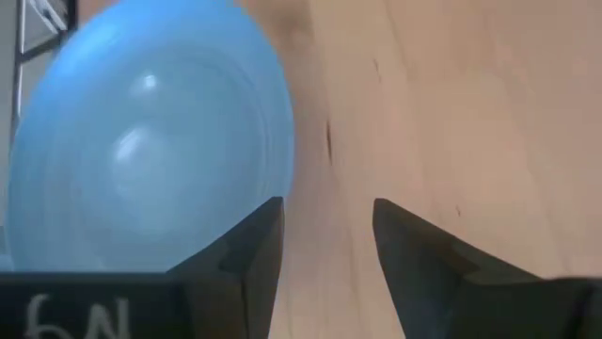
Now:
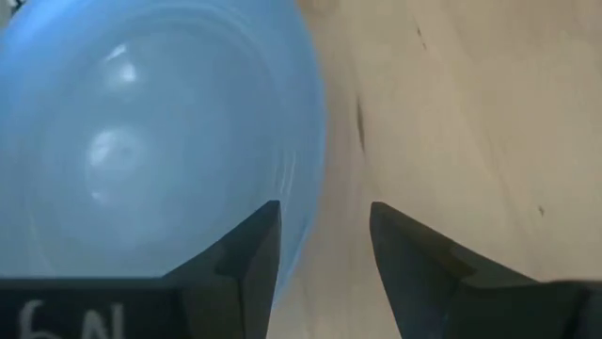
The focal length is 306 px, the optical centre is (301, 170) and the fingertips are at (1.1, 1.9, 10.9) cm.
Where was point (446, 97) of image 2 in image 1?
[394, 117]
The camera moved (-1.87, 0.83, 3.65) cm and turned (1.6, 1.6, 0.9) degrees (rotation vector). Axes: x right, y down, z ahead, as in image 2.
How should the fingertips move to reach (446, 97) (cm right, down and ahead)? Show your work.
Match in image 1: (394, 117)
Lens distortion: small
With the camera's turn undone = (394, 117) rotated by (-1.6, -1.6, -0.9) degrees = (384, 125)
Shift in x = 384 - 446 = -62 px
Pixels from centre = 384 - 301 = 83 px
Depth = (focal length · move right - pixels from centre · move ahead) / shift = (306 · (-1.87) - 83 · 3.65) / (-62) = (-572.22 - 302.95) / (-62) = -875.17 / (-62) = 14.1 cm
Right of the camera = (x - centre x) · depth / focal length = (446 - 301) · 14.1 / 306 = 6.7 cm
Down from the camera = (y - centre y) · depth / focal length = (97 - 170) · 14.1 / 306 = -3.4 cm
From the fingertips = (right, down, depth) - fingertips = (6.7, -3.4, 14.1) - (1.1, 1.9, 10.9) = (5.6, -5.3, 3.2) cm
Is that point where the fingertips would close? no
